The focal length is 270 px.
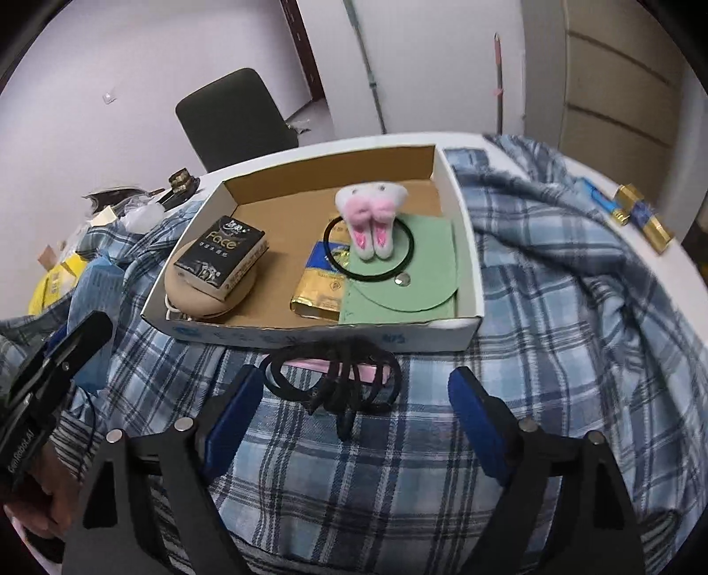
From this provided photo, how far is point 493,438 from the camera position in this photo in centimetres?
6.7

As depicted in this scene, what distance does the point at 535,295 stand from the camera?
0.514 ft

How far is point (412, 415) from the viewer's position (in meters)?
0.136

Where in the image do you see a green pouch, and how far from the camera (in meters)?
(402, 278), 0.164 meters

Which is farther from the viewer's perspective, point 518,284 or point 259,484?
point 518,284

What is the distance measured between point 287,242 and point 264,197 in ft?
0.302

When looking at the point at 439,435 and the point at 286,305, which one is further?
the point at 286,305

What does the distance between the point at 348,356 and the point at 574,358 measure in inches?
5.67

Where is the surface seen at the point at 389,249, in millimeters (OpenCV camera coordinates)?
(22, -28, 164)

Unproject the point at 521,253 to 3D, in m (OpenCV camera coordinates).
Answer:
(0.129, -0.032, 0.179)

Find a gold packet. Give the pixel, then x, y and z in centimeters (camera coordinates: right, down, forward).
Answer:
(321, 287), at (-2.0, -0.5, 17.5)

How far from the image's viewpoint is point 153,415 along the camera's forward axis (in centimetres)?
16.2

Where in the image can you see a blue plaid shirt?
(552, 273)

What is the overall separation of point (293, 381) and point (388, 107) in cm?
132.1

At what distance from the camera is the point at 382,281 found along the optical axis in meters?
0.165

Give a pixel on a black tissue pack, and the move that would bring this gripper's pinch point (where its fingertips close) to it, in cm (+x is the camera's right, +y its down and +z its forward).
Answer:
(220, 251), offset (-9.9, -6.9, 5.4)

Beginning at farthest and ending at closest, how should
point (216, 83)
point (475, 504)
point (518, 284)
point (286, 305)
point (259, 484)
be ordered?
point (216, 83) > point (286, 305) > point (518, 284) > point (259, 484) > point (475, 504)

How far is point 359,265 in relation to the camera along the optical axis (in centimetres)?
16.9

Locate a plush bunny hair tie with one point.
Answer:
(370, 217)

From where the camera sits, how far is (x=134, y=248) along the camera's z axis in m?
0.279

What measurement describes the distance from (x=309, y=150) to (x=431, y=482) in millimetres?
425

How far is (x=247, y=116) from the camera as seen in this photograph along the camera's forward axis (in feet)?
2.674
